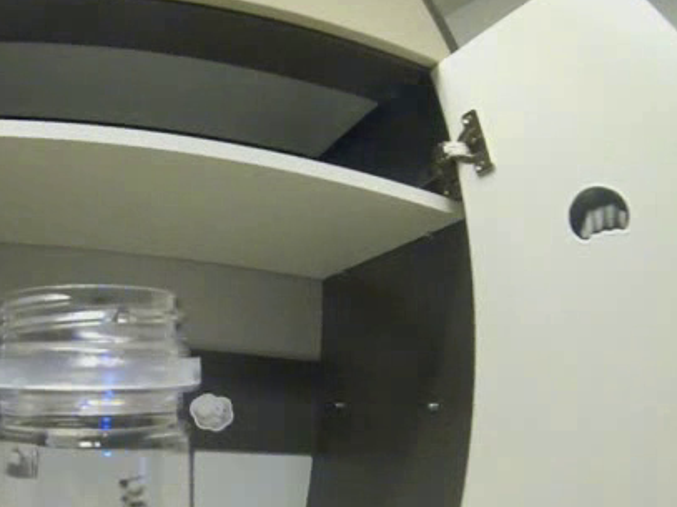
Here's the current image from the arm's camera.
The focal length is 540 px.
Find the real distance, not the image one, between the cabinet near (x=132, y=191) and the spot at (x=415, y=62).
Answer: 300 millimeters
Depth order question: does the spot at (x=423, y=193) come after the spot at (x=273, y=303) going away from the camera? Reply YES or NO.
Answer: NO
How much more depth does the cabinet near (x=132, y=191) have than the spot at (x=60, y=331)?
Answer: 319 millimeters
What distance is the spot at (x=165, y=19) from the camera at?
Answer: 405 millimeters
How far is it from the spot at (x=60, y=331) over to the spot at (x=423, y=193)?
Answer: 385 millimeters
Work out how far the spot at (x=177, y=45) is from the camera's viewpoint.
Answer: 444 millimeters
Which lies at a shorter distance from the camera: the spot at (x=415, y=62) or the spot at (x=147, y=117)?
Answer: the spot at (x=415, y=62)
